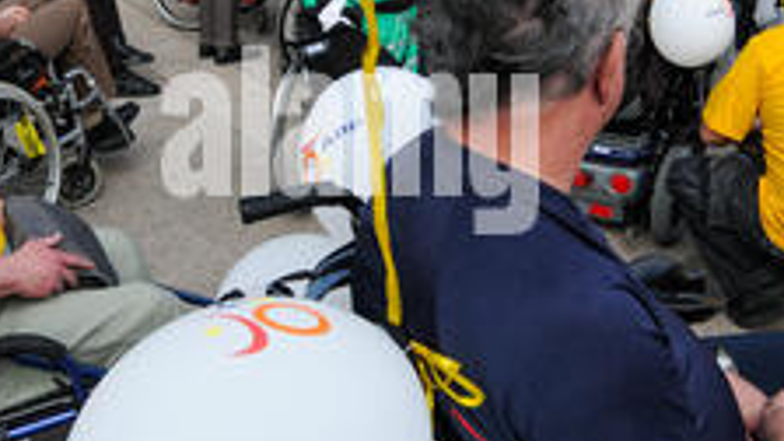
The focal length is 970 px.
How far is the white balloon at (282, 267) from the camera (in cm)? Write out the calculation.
Opposite edges: (217, 289), (350, 302)
Physical size ~ 30.0 cm
Size in the image = sqrt((350 - 217)**2 + (302 - 289)**2) = 134 px
Depth = focal length * physical size / size in the image = 970 * 30.0 / 134 = 217.2 cm
